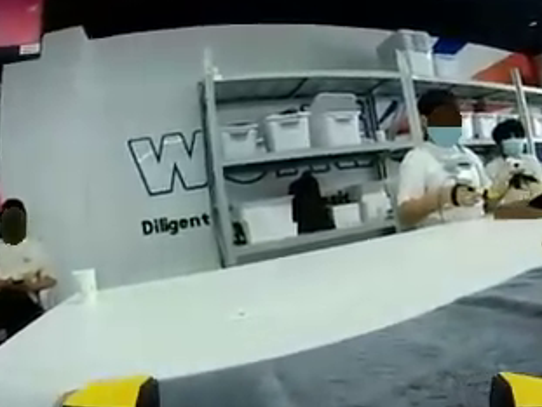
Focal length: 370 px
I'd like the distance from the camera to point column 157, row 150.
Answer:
280 cm
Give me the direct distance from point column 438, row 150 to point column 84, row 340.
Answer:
162 cm
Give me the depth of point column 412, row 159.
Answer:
163 cm
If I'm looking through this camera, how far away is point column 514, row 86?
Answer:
299 cm
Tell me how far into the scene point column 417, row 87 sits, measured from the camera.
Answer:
282 cm
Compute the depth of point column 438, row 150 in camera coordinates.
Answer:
161 cm
